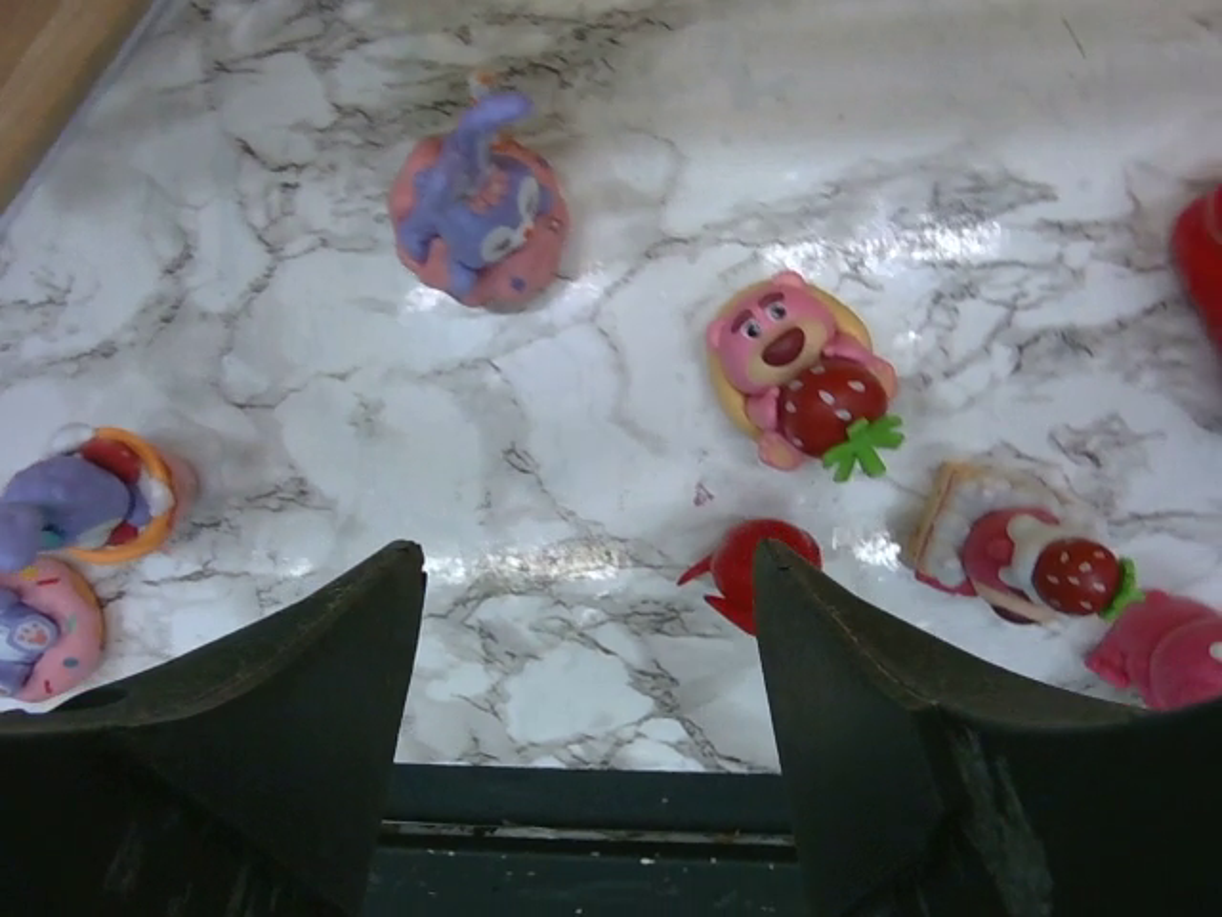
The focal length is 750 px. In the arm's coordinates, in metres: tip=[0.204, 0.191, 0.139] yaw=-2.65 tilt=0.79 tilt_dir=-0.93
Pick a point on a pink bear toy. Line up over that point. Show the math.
Pink bear toy: at (1159, 650)
Where the gripper would land: (651, 483)
Gap right in the image ≈ 0.159 m
Gap up in the image ≈ -0.048 m
Image right, in the arm's axes = (cos(yaw), sin(yaw)) = (cos(-2.65), sin(-2.65)) = (-0.882, -0.472)
Image up, in the arm's axes = (-sin(yaw), cos(yaw)) = (0.472, -0.882)
Move = gap right × image right + gap up × image up = 0.159 × (-0.882, -0.472) + (-0.048) × (0.472, -0.882) = (-0.163, -0.033) m
New position = tip + move = (0.204, 0.191) + (-0.163, -0.033) = (0.041, 0.158) m
Length of the move = √((-0.163)² + (-0.033)²) = 0.166 m
Lined up already (within 0.02 m)? 0.166 ≥ 0.02, so no
